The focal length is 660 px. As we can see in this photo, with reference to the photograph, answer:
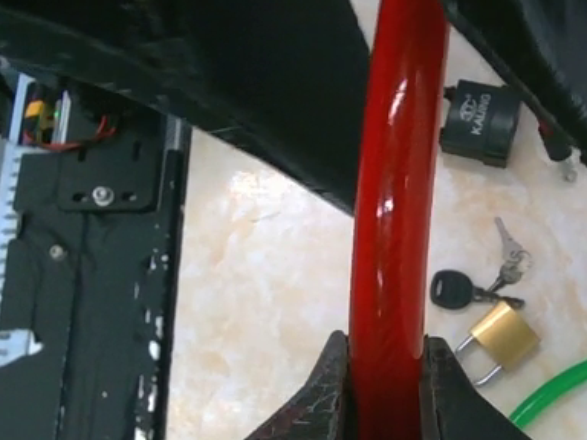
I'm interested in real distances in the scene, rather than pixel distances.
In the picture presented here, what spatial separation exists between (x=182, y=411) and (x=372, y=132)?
381 millimetres

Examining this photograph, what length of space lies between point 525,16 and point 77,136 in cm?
47.0

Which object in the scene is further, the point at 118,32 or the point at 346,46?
the point at 346,46

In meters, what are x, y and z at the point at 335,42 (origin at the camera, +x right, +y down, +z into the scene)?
(0.011, -0.042, 0.160)

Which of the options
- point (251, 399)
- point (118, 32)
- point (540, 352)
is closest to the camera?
point (118, 32)

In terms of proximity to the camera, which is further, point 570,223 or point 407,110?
point 570,223

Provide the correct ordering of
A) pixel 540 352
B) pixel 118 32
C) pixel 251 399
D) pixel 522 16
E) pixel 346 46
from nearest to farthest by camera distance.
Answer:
pixel 522 16 → pixel 118 32 → pixel 346 46 → pixel 540 352 → pixel 251 399

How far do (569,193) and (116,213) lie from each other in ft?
1.053

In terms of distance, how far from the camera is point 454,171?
1.519 ft

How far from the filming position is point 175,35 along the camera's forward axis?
0.133 meters

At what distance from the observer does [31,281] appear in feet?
1.619

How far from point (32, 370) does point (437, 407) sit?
0.427 meters

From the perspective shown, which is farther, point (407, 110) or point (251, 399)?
point (251, 399)

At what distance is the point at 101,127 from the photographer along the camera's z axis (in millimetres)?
514

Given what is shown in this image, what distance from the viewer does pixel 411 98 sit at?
10.2 centimetres

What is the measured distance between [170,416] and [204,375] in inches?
1.32

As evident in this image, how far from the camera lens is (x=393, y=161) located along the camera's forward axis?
102 millimetres

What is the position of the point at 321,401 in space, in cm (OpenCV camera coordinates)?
(0.5, 2.8, 10.2)

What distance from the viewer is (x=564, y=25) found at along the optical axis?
0.312ft

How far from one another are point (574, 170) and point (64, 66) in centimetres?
39.5

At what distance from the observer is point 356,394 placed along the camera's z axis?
11.0 cm

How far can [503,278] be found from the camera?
430 mm

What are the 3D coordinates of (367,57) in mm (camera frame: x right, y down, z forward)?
(19, -40, 165)
